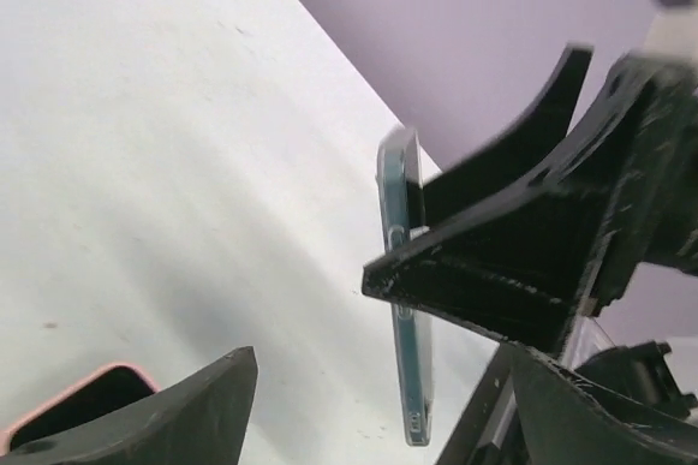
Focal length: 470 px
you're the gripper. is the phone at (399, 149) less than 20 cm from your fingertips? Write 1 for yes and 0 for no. 1
